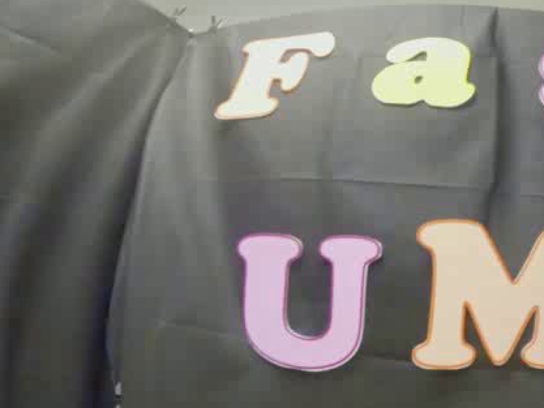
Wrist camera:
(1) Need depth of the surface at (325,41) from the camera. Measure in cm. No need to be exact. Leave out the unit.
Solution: 110
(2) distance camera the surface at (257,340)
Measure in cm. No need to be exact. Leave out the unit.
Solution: 83
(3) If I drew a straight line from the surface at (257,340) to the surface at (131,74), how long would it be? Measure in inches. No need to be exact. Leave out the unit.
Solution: 38
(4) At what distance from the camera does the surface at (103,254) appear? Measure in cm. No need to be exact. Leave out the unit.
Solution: 107
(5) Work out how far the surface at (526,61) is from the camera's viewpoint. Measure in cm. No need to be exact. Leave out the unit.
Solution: 82
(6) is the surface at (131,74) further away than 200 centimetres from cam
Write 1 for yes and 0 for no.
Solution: 0
